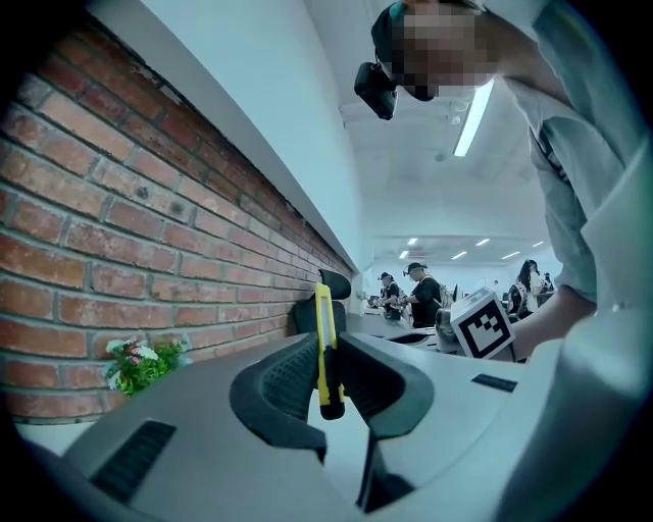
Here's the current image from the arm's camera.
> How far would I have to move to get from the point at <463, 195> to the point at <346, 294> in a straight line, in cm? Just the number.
329.9
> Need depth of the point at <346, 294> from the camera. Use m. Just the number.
1.018
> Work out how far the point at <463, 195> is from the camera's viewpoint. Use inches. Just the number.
91.8
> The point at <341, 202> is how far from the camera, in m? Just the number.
1.195
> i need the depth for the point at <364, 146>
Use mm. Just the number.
2034
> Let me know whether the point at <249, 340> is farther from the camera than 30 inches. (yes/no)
No.
